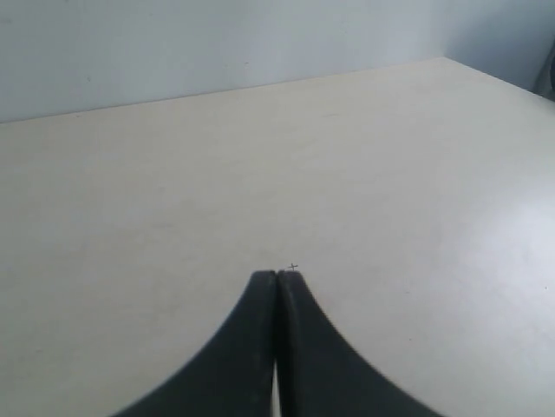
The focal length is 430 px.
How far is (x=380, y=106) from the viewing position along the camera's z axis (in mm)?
724

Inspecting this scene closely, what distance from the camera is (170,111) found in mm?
632

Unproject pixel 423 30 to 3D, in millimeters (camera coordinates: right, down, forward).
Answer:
(309, -331, 902)

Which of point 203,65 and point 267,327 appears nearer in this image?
point 267,327

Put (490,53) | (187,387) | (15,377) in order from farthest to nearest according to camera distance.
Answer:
(490,53), (15,377), (187,387)

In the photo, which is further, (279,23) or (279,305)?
(279,23)

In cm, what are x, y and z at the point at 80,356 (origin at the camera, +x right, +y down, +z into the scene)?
(-13.9, 11.9, 30.6)

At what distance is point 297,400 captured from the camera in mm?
63

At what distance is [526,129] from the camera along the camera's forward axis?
703 millimetres

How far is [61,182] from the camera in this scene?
1.535 ft

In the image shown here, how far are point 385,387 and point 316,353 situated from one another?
0.046 ft

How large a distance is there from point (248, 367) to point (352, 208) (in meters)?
0.418

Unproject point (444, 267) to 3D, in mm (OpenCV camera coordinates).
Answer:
(164, 76, 419)

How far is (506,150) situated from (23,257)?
0.626 metres

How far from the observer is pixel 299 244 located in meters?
0.423

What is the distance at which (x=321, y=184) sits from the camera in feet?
1.685

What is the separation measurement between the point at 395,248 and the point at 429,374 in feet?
0.445

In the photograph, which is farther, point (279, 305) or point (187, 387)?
point (279, 305)

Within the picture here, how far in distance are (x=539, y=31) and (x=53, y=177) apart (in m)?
1.242

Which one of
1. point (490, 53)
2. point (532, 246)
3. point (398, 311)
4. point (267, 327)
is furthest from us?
point (490, 53)

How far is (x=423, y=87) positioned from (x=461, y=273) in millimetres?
499

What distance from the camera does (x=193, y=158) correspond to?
534 mm

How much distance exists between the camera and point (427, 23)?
897 millimetres
